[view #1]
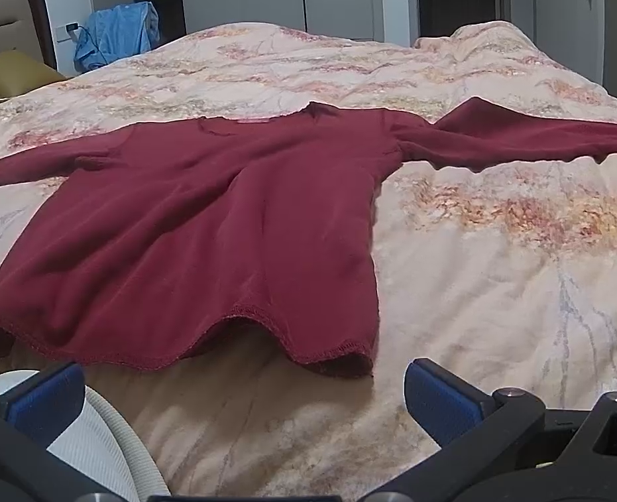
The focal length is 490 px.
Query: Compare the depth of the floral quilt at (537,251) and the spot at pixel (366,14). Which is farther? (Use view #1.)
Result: The spot at pixel (366,14), by depth.
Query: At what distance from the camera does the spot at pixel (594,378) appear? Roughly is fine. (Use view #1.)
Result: It's roughly 26 centimeters from the lens.
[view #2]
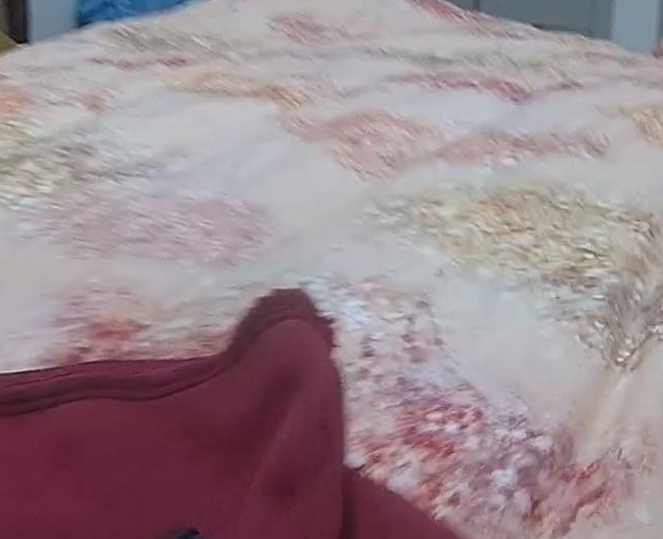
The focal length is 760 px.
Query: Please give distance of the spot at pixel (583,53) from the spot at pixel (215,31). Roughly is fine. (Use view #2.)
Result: approx 66 centimeters
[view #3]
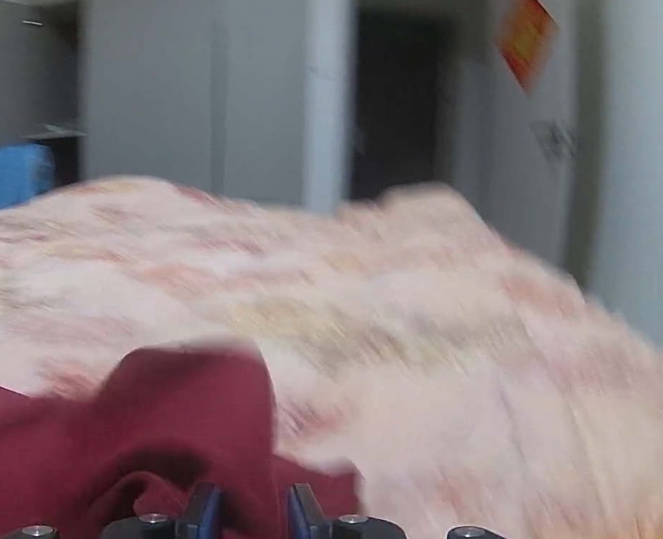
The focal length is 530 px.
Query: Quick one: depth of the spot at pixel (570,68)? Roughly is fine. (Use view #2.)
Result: 105 centimeters.
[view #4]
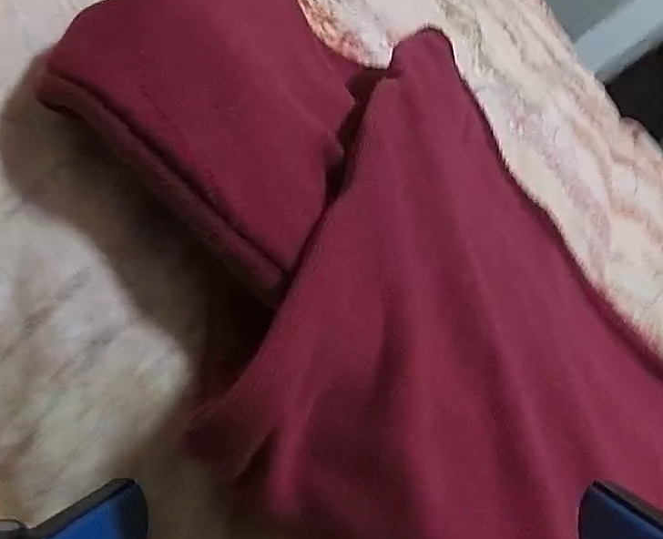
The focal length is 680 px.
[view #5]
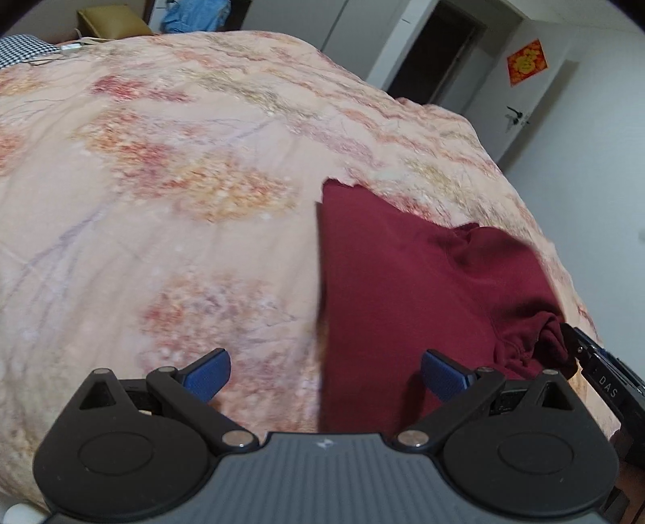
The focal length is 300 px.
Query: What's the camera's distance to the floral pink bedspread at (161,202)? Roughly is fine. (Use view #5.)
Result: Roughly 23 centimeters.
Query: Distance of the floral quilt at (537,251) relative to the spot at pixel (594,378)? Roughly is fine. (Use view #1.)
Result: approx 14 centimeters
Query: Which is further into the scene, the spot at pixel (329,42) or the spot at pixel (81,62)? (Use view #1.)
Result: The farther one is the spot at pixel (81,62).
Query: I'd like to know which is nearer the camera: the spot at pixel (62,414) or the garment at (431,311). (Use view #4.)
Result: The spot at pixel (62,414), by the look of it.
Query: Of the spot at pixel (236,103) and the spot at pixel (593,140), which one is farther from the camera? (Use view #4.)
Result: That would be the spot at pixel (593,140).
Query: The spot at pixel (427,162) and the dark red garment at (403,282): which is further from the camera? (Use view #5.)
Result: Looks like the spot at pixel (427,162).
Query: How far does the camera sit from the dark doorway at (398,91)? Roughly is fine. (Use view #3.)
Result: 428 centimeters or so.
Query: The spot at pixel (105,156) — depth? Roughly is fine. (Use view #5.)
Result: I'd say 22 centimeters.
